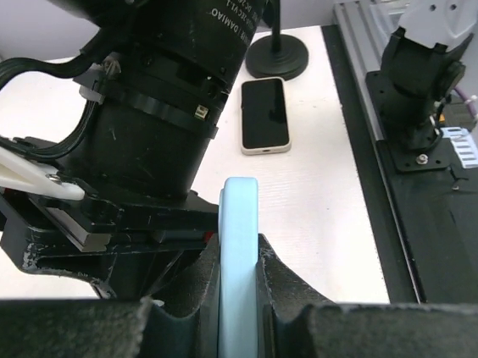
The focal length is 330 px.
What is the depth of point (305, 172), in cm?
46.7
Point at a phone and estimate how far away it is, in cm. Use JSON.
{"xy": [264, 125], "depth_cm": 50.3}
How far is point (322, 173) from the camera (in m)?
0.463
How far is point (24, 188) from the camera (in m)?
0.107
